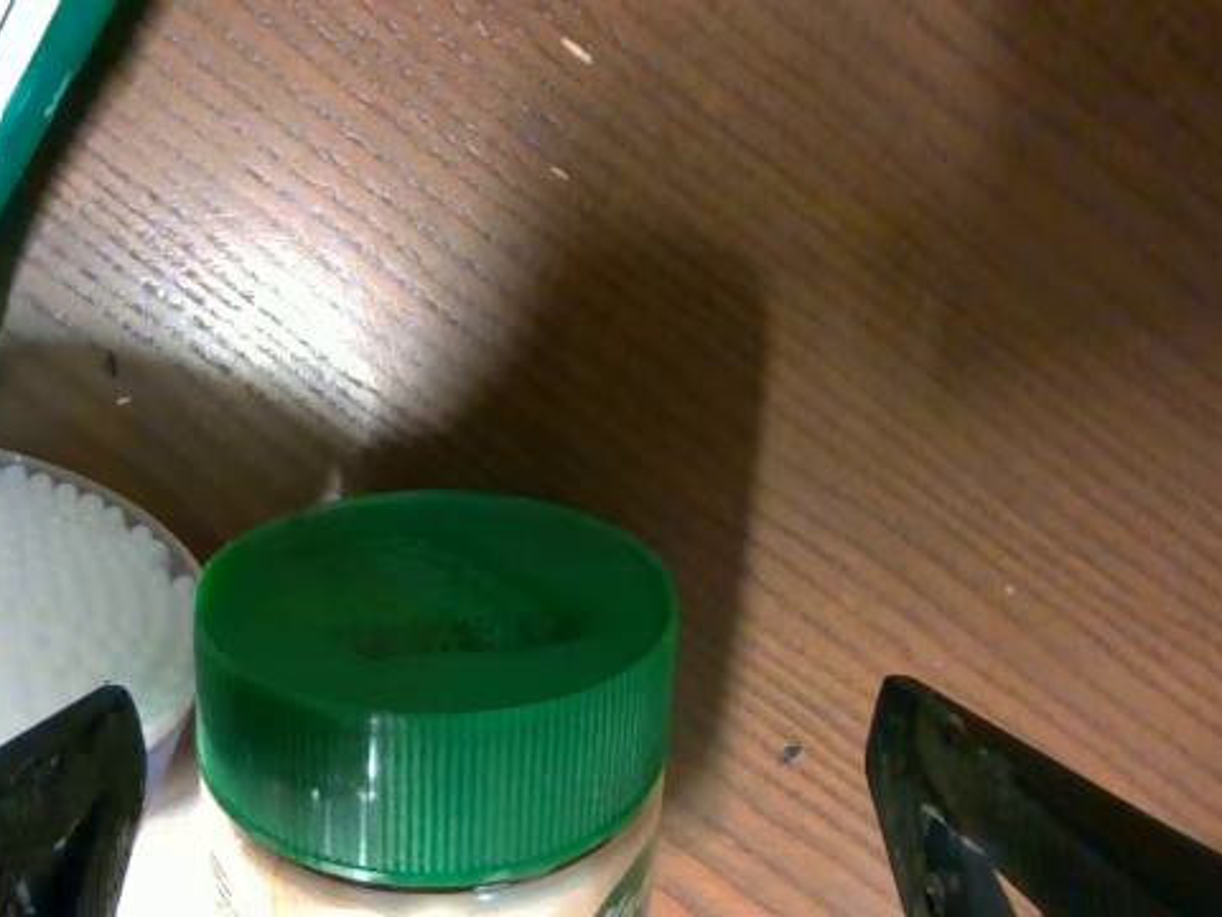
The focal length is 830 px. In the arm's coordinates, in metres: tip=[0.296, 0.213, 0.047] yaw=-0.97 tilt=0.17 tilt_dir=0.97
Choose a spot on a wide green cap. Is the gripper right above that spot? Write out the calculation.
Wide green cap: pixel (434, 627)
Spot straight below the gripper: (489, 757)
Gap right in the picture ≈ -0.008 m
Gap up in the picture ≈ 0.011 m
Picture right, in the arm's axes = (cos(yaw), sin(yaw)) = (cos(-0.97), sin(-0.97)) = (0.565, -0.825)
Picture up, in the arm's axes = (-sin(yaw), cos(yaw)) = (0.825, 0.565)
Move = gap right * picture right + gap up * picture up = -0.008 * (0.565, -0.825) + 0.011 * (0.825, 0.565) = (0.005, 0.013) m
New position = tip + move = (0.296, 0.213) + (0.005, 0.013) = (0.301, 0.226) m
Distance to move = sqrt(0.005^2 + 0.013^2) = 0.014 m
Lined up (within 0.02 m)? 0.014 < 0.02, so yes
